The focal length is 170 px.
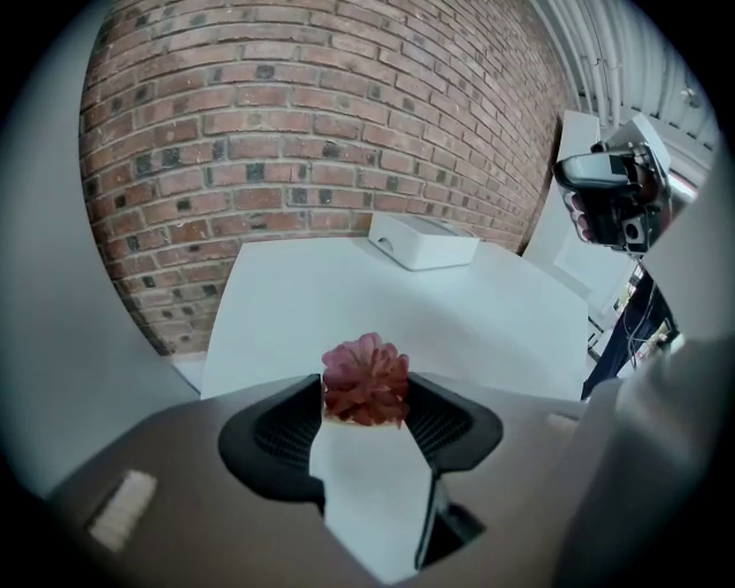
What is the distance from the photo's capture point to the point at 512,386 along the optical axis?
0.166 meters

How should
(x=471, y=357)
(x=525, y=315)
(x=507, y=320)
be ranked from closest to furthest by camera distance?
(x=471, y=357) < (x=507, y=320) < (x=525, y=315)

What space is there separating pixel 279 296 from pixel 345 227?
312mm

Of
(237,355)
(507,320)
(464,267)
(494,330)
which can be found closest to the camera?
(237,355)

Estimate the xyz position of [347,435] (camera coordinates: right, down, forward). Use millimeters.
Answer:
(-14, 120, 119)

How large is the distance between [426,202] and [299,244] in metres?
0.442

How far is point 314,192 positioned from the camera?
388mm

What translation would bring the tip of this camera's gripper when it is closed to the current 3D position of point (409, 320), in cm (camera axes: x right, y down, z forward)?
(5.6, -1.1, 13.4)

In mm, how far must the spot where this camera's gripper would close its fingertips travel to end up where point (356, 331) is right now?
107

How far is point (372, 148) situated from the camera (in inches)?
14.78

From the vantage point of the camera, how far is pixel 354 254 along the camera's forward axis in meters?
0.402

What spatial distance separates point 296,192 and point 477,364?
0.490m

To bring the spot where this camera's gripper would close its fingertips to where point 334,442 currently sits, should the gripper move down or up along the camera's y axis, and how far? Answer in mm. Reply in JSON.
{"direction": "down", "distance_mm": 69}

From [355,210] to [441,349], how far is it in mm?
417

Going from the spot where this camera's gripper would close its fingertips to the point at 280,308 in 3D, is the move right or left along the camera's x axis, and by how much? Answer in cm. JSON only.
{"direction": "left", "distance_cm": 12.5}

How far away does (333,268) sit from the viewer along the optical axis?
1.103 ft

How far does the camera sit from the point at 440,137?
413 mm

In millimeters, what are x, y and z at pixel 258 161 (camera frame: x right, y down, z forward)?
(-232, -286, 292)

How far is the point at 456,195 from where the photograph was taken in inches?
22.69

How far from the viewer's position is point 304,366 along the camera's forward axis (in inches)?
6.51

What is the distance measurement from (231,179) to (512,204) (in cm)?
129.5

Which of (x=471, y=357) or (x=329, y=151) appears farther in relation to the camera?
(x=329, y=151)

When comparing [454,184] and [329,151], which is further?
[454,184]

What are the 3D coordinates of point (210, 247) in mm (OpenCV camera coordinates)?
(-385, -110, 342)

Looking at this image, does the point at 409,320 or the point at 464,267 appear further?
the point at 464,267

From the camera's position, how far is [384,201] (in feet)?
1.578

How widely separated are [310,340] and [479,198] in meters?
0.862
